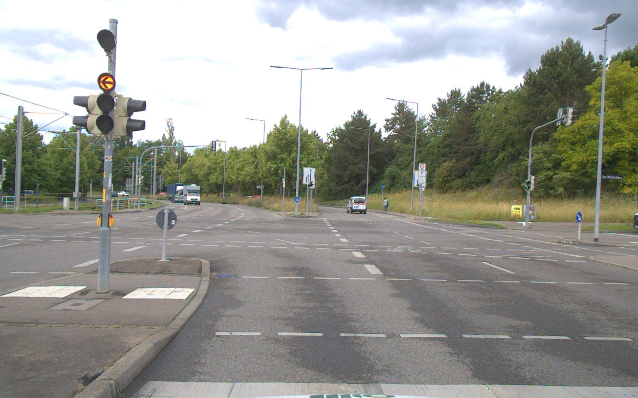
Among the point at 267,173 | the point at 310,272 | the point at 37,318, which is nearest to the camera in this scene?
the point at 37,318

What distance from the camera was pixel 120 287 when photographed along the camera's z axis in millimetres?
8508

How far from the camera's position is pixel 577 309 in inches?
301

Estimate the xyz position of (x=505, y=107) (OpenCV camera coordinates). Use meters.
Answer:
(20.07, -9.32, 59.33)

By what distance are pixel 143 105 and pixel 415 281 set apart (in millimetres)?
5530

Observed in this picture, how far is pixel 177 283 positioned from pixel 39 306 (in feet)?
7.73

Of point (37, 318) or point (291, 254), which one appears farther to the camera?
point (291, 254)

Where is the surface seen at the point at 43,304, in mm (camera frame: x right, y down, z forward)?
(-3671, 1355, 7023)

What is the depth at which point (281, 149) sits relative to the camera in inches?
2473

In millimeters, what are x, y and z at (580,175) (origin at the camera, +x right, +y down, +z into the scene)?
(22838, -1716, 47767)

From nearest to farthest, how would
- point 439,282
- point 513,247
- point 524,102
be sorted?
point 439,282
point 513,247
point 524,102

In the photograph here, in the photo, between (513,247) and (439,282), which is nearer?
(439,282)

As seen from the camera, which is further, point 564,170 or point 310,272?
point 564,170

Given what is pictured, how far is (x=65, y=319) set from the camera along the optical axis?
6319mm

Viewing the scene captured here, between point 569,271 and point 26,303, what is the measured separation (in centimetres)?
1030

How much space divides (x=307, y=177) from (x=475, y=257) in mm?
39744

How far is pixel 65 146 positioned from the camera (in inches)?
3038

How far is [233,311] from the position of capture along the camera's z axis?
7157 millimetres

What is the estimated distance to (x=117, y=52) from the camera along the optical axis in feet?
26.1

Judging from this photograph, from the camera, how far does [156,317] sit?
257 inches

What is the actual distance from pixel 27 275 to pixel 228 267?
12.3ft

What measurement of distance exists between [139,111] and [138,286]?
8.57 ft

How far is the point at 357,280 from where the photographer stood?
390 inches
